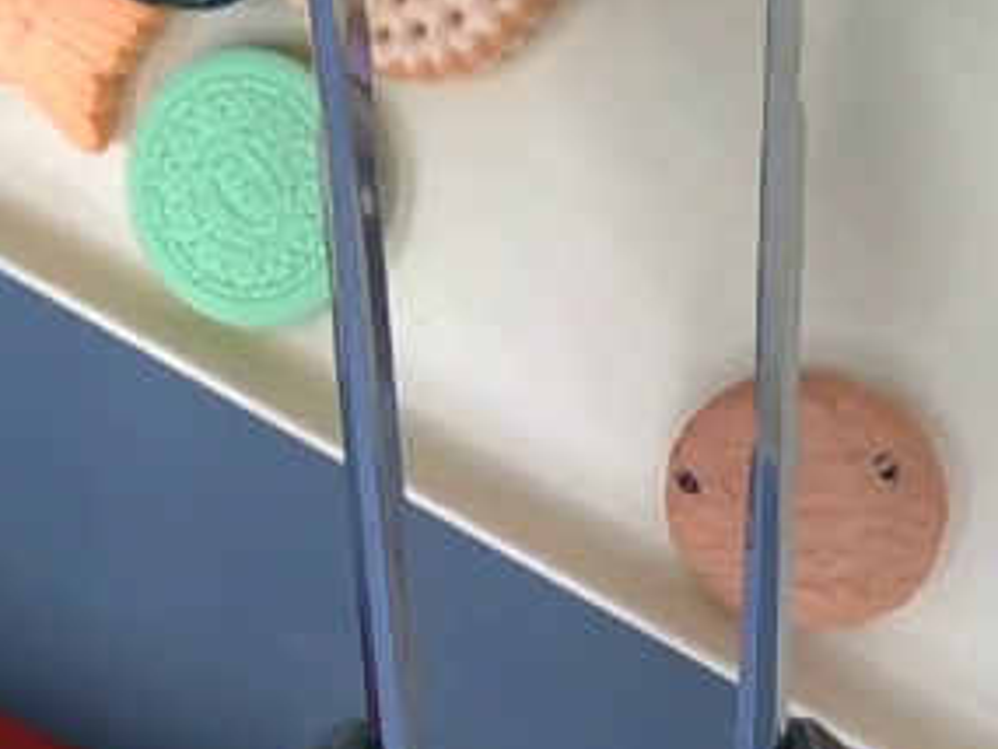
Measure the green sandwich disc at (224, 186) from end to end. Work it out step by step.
Actual span ~ 4.3 cm
Edge pixels: (219, 51), (231, 327)
Apparent span = sqrt((231 - 219)**2 + (327 - 51)**2) = 276 px
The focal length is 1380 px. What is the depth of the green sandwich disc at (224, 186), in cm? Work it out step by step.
Depth = focal length * actual span / apparent span = 1380 * 4.3 / 276 = 21.5 cm
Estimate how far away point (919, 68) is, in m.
0.196
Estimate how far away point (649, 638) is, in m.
0.234
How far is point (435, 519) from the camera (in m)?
0.238
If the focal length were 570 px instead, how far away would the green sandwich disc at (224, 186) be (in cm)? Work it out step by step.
Depth = focal length * actual span / apparent span = 570 * 4.3 / 276 = 8.9 cm
